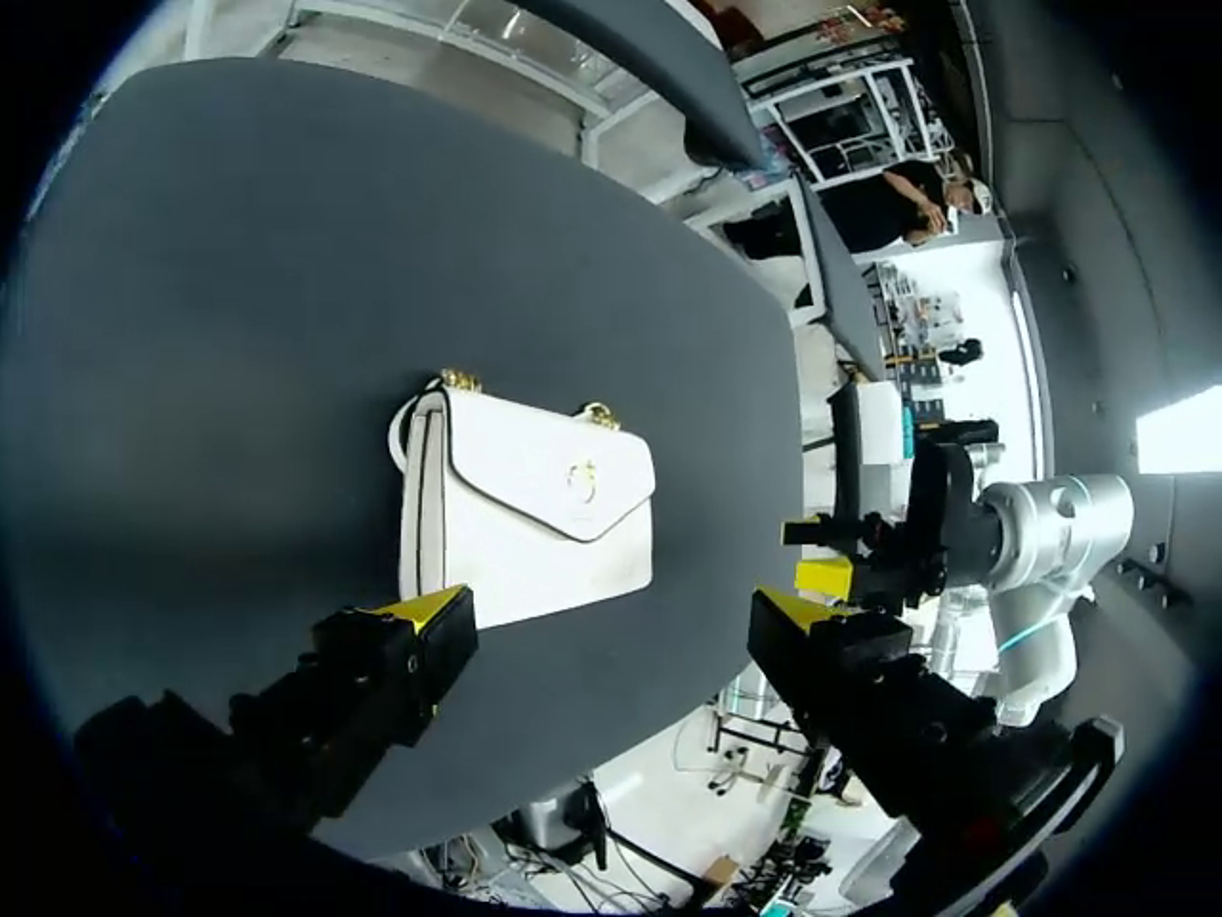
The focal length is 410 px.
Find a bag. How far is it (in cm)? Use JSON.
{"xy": [518, 503], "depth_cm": 22.1}
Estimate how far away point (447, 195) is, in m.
0.270
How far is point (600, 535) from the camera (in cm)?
27.3
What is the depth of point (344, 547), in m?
0.214
